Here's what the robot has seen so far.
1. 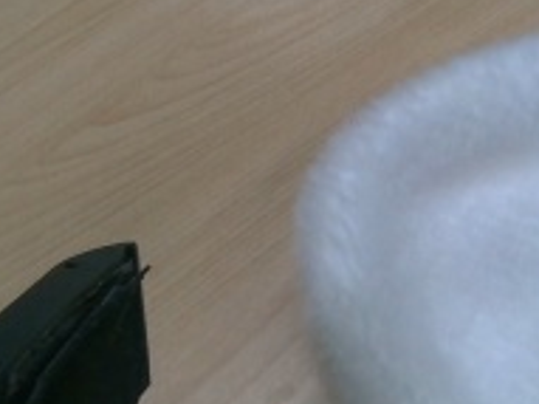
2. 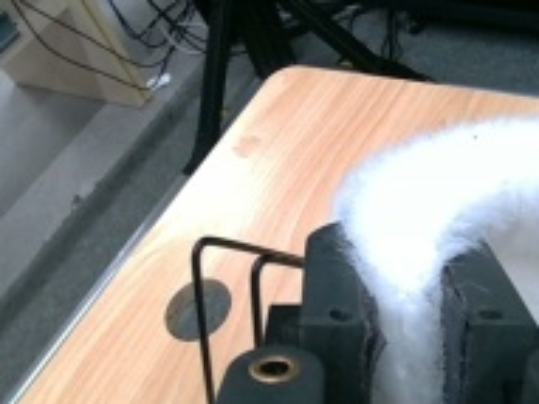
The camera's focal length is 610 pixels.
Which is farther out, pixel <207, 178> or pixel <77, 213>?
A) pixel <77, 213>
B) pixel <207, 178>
A
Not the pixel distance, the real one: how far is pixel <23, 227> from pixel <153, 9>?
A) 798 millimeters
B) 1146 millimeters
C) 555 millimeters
A
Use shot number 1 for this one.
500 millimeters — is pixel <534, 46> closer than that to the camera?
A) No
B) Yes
B
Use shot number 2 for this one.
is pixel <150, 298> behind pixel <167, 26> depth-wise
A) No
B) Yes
A
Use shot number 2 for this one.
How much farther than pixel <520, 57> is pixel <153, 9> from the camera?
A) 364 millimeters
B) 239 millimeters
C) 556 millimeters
C
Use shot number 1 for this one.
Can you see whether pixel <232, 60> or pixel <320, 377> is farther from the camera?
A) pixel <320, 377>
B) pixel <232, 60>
B
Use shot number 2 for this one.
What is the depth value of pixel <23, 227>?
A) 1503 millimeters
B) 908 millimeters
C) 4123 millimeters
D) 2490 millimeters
A
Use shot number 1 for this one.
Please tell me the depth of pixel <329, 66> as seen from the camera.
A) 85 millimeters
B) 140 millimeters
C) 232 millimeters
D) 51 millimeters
C
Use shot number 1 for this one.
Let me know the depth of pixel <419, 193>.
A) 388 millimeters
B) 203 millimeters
B
